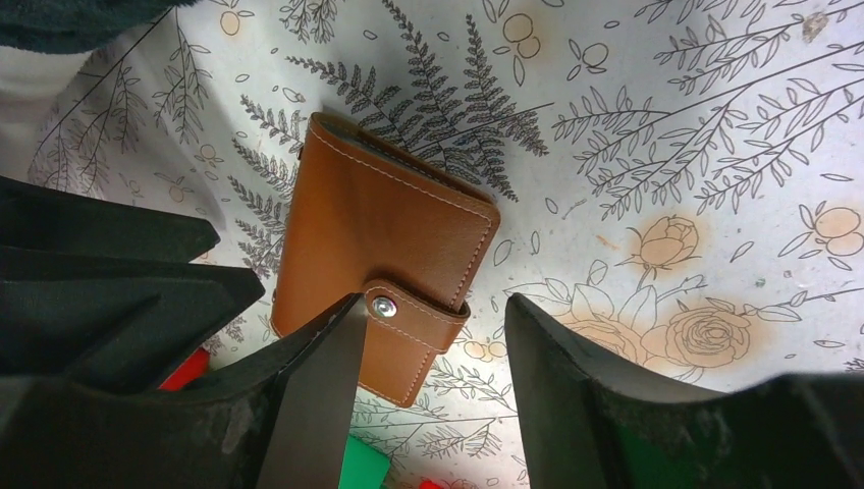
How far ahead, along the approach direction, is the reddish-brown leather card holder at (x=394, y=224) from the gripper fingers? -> 2.2 cm
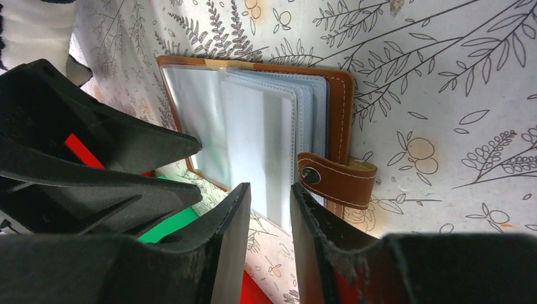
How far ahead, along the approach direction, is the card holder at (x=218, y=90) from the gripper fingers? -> 6.3 cm
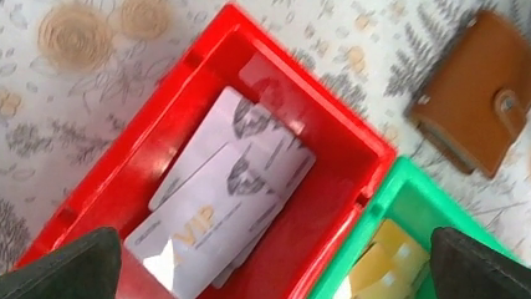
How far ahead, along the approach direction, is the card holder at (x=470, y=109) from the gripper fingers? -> 19.4 cm
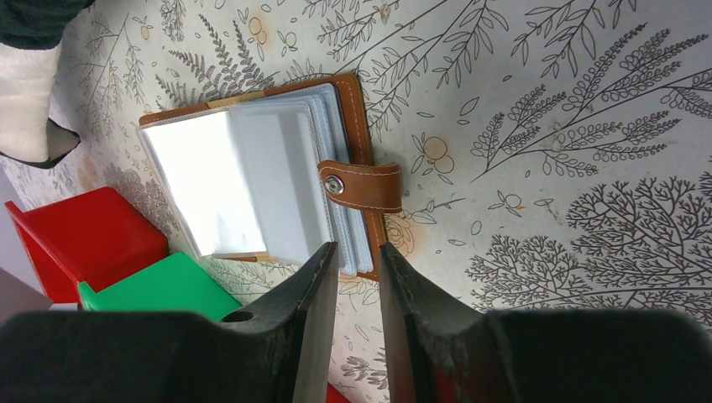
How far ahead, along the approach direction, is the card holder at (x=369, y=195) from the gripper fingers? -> 2.1 cm
